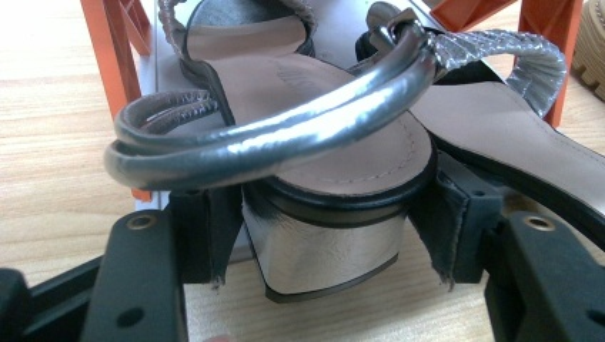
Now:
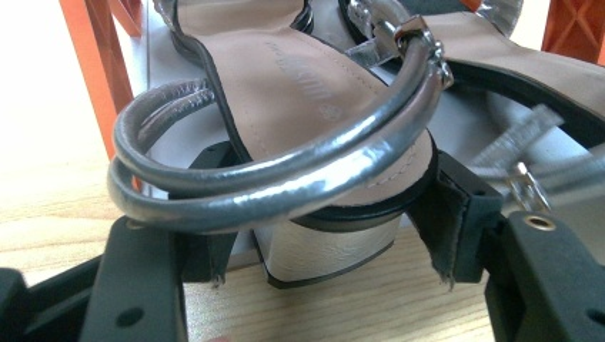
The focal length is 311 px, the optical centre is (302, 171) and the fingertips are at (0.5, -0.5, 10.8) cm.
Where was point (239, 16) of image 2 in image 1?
[244, 45]
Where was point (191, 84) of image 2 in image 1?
[196, 94]
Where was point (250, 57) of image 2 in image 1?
[253, 72]
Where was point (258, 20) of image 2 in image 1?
[263, 48]
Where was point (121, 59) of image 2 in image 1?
[136, 73]
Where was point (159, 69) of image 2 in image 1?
[166, 85]
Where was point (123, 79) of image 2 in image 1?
[136, 91]
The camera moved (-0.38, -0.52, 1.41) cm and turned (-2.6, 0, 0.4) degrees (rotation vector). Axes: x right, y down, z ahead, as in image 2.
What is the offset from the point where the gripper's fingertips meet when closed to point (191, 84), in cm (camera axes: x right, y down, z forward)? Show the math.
Same point in image 1: (196, 94)
Lens distortion: small
Without the rotation = (196, 94) rotated by (2.6, 0, -0.4) degrees = (194, 80)
Shift in y = 80 − 84 = -4 px, too small to triangulate
Depth ≈ 11.8 cm
Right of the camera = (x − centre x) × depth ÷ focal length = (191 − 302) × 11.8 ÷ 311 = -4.2 cm
Down from the camera = (y − centre y) × depth ÷ focal length = (84 − 171) × 11.8 ÷ 311 = -3.3 cm
Offset = (right, down, depth) − fingertips = (-4.2, -3.3, 11.8) − (0.5, -0.5, 10.8) = (-4.7, -2.8, 1.0) cm
If I closed now, would that point be between the fingertips? no
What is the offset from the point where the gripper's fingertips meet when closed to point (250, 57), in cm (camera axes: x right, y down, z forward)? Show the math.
Same point in image 1: (253, 72)
Lens distortion: small
Without the rotation = (253, 72) rotated by (2.6, 0, -0.4) degrees = (251, 57)
Shift in x = 251 − 250 = 1 px, too small to triangulate
Depth ≈ 10.9 cm
Right of the camera = (x − centre x) × depth ÷ focal length = (250 − 302) × 10.9 ÷ 311 = -1.8 cm
Down from the camera = (y − centre y) × depth ÷ focal length = (57 − 171) × 10.9 ÷ 311 = -4.0 cm
Offset = (right, down, depth) − fingertips = (-1.8, -4.0, 10.9) − (0.5, -0.5, 10.8) = (-2.3, -3.5, 0.1) cm
If I closed now, would that point be between the fingertips? no
